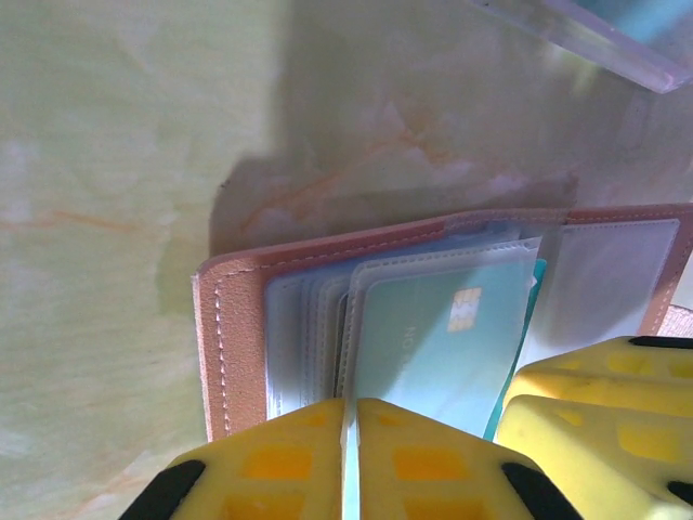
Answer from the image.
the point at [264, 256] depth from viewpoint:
0.079 metres
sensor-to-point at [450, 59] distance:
0.090 metres
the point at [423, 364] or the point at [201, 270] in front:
The point at [201, 270]
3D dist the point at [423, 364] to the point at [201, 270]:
0.054 metres
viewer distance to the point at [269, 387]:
0.089 metres
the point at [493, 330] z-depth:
0.106 metres
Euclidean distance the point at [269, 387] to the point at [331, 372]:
0.014 metres
